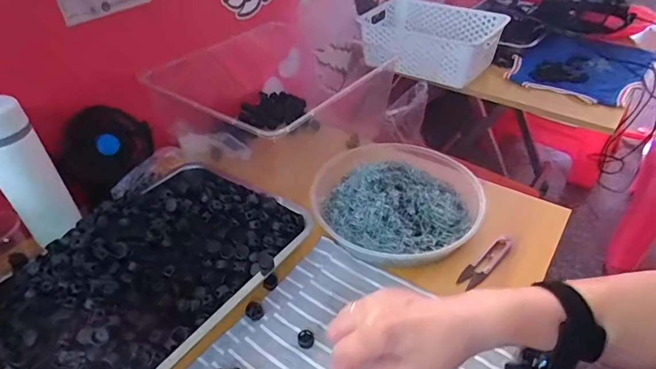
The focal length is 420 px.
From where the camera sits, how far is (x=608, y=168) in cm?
132.2

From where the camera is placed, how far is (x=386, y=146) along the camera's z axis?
658mm

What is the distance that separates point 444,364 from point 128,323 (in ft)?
0.992

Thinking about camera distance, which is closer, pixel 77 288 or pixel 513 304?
pixel 513 304

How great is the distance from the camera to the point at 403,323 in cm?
33.2

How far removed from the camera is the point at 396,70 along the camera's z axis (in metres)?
0.992

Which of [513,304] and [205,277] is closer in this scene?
[513,304]

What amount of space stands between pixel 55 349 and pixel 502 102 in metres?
0.890

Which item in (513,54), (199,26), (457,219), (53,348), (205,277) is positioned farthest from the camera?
(513,54)

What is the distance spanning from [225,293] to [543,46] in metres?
0.971

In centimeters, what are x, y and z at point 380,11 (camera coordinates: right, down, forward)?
(13.2, -43.5, 106.8)

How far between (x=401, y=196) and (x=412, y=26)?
72.8cm

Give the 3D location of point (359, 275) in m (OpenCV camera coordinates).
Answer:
(0.038, 0.108, 0.509)

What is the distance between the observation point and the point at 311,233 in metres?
0.526

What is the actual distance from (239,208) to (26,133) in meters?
0.254

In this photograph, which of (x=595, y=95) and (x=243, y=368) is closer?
(x=243, y=368)

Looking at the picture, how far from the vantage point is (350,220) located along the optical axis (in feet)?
1.766

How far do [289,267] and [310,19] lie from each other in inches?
23.91

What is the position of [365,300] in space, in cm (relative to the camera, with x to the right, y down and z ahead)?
(3.2, 10.1, 36.8)

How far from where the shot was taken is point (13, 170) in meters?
0.490

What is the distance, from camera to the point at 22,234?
537 millimetres

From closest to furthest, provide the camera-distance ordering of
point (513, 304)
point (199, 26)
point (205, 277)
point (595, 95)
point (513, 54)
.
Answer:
point (513, 304) < point (205, 277) < point (199, 26) < point (595, 95) < point (513, 54)

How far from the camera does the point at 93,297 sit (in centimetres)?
41.6
